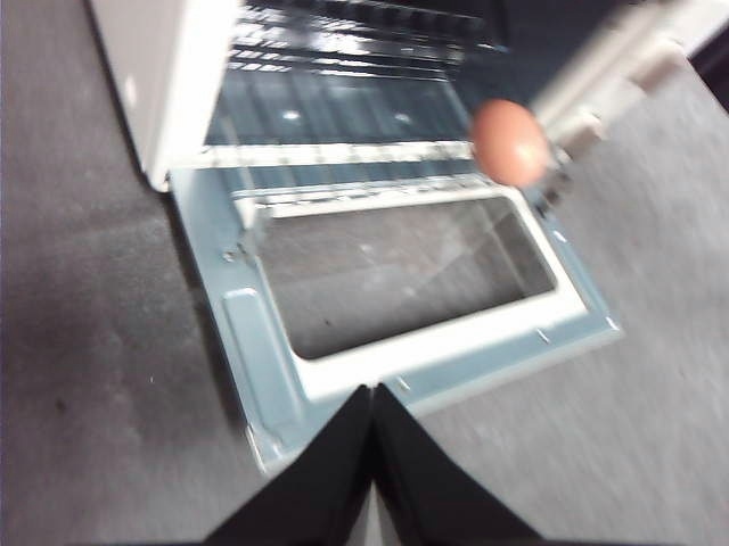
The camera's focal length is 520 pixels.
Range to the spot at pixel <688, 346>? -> 49.8 centimetres
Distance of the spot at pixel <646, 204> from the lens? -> 59.3 centimetres
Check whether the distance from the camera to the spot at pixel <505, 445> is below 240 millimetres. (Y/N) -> N
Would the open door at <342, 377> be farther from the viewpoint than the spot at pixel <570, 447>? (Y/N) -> N
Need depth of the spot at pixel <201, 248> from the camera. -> 26.9 centimetres
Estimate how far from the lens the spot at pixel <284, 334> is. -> 26.6 centimetres
